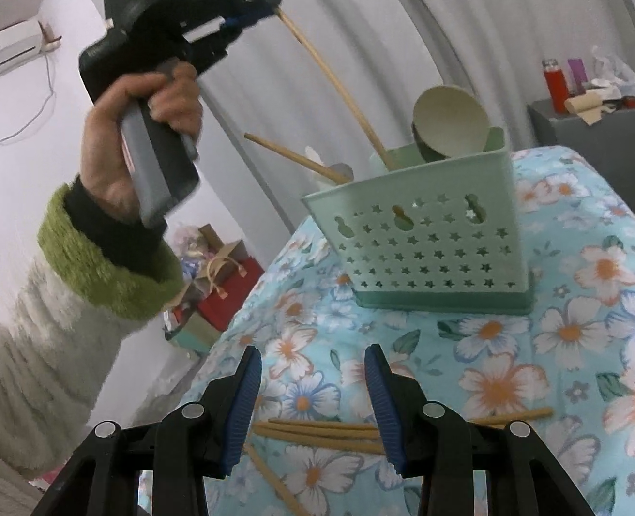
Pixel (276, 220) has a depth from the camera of 1.60 m.
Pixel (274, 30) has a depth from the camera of 1.00 m.
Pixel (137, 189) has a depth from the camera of 0.14 m.
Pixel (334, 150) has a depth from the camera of 1.30 m.
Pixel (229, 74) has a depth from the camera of 1.21 m.
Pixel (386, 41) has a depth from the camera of 0.84 m.
